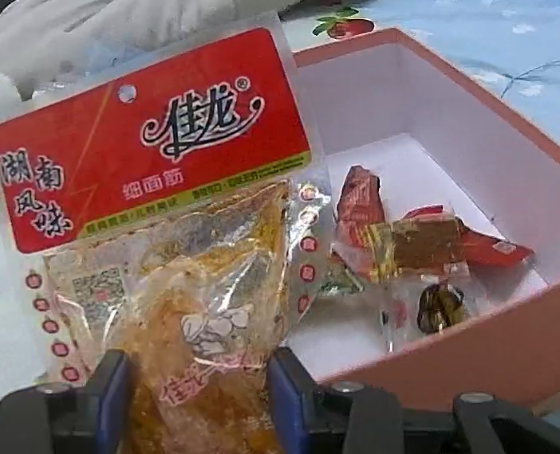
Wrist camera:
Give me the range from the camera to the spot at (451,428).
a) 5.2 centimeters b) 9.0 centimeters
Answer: b
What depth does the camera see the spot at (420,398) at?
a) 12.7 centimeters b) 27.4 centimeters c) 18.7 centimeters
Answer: b
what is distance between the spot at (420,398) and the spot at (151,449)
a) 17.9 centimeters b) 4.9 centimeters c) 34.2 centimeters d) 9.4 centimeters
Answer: a
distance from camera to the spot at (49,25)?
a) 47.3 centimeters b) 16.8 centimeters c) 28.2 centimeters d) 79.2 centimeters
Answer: d
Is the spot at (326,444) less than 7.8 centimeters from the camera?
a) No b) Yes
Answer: a
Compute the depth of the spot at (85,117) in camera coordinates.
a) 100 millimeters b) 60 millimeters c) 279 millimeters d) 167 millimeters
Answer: d
